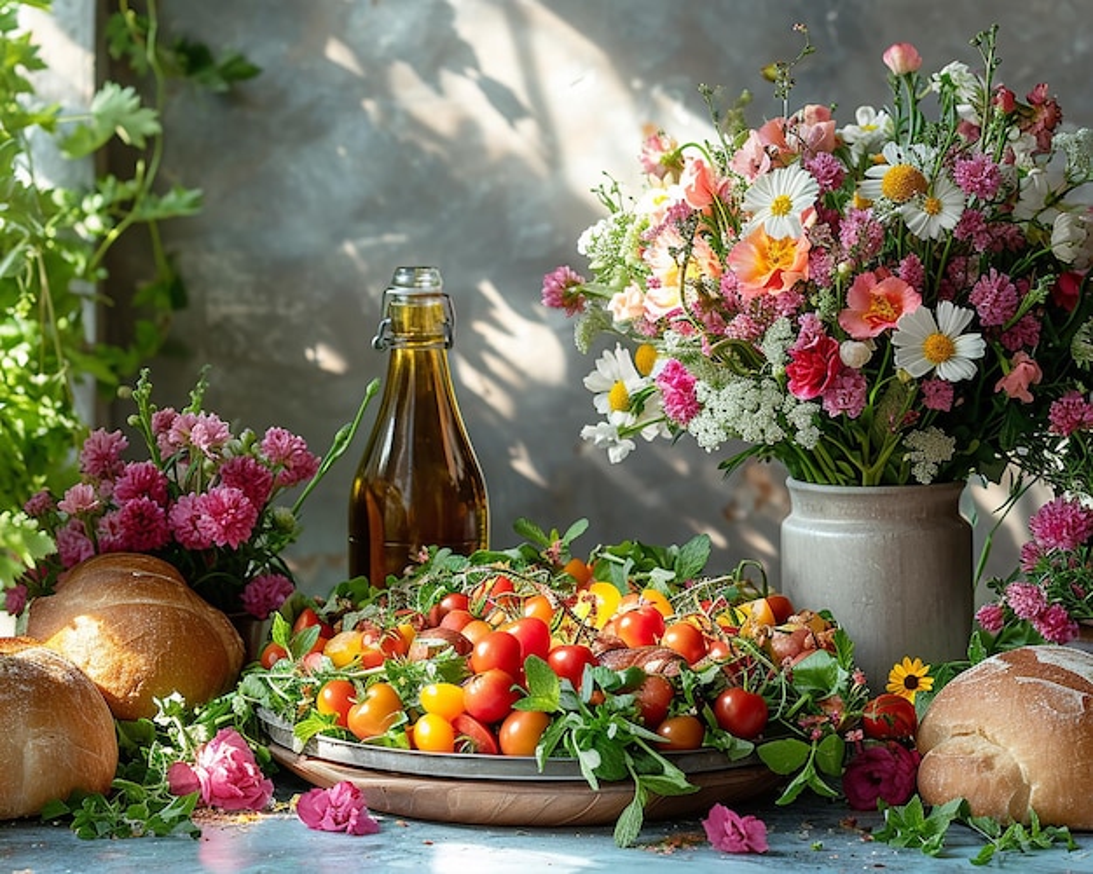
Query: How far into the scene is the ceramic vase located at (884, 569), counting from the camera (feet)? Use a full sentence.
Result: The estimated depth of the ceramic vase located at (884, 569) from the camera is 4.9ft.
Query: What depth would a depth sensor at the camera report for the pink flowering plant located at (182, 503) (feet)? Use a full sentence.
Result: The pink flowering plant located at (182, 503) has a depth from the camera of 5.1ft.
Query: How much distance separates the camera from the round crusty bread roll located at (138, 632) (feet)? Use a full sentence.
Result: Measured from the camera, the round crusty bread roll located at (138, 632) is 4.8ft away.
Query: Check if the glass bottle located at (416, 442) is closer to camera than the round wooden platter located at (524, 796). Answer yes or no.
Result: no
